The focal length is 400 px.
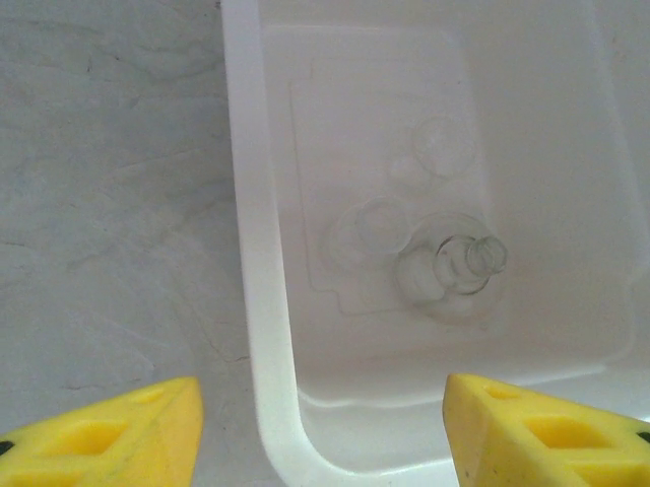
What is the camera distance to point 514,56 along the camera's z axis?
302mm

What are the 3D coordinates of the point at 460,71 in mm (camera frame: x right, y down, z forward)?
(127, -156, 357)

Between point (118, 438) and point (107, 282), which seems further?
point (107, 282)

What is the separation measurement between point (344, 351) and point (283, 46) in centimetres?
24.9

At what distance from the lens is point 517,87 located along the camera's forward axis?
302 millimetres

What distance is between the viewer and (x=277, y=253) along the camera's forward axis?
0.415ft

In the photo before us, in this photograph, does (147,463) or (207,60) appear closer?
(147,463)

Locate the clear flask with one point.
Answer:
(452, 270)

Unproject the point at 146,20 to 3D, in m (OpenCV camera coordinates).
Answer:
(-0.136, -0.177, 0.311)

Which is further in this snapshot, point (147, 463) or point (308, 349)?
point (308, 349)

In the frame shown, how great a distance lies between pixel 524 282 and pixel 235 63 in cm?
27.3

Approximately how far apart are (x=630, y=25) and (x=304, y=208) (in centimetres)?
22.4

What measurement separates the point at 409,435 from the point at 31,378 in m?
0.25

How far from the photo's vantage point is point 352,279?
0.30m

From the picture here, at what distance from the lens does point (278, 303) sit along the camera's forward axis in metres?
0.12

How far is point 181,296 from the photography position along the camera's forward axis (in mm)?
281

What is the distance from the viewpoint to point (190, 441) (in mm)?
85

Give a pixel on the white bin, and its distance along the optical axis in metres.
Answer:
(254, 254), 0.125 metres

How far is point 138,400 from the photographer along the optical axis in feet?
0.25
